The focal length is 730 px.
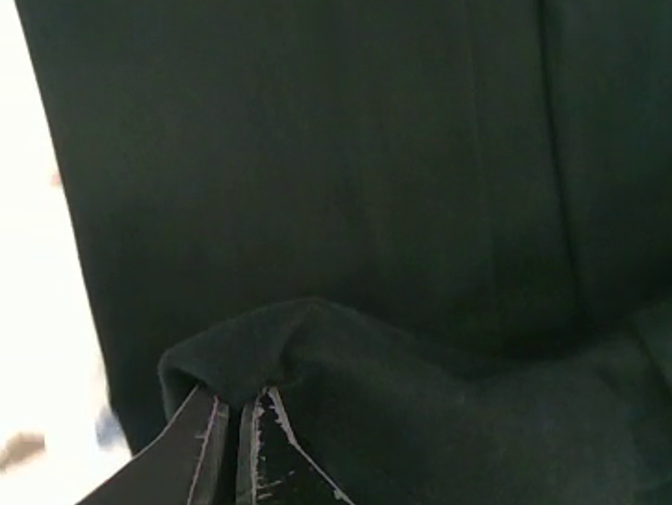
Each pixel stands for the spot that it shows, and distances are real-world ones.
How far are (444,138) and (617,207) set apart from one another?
0.08 m

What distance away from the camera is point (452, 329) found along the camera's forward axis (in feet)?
0.86

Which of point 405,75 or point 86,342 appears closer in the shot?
point 86,342

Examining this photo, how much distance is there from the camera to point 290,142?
239 mm

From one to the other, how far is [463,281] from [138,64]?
13.3 cm

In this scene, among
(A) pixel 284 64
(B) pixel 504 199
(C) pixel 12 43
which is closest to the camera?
(C) pixel 12 43

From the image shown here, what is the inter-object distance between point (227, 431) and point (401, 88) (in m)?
0.17

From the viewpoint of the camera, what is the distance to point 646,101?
28.2 cm

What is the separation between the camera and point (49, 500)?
22.4cm

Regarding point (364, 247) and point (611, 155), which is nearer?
point (364, 247)

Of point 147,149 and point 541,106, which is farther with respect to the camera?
point 541,106

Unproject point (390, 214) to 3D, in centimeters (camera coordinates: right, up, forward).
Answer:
(1.8, 1.3, 25.2)

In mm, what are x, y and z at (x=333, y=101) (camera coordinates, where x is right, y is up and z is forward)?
(-1, 50, 242)

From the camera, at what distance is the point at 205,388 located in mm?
134

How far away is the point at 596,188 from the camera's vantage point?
277 mm

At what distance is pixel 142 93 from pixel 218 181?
36 millimetres

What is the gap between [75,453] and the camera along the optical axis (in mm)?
226

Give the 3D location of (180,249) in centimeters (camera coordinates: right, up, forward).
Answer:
(-5.0, 0.1, 22.9)

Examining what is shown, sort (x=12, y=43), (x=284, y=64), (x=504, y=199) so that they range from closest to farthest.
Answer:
1. (x=12, y=43)
2. (x=284, y=64)
3. (x=504, y=199)

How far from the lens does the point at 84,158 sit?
220 millimetres

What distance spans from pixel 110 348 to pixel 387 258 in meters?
0.10

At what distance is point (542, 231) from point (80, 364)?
169 millimetres

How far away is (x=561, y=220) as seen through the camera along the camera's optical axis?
0.27 m
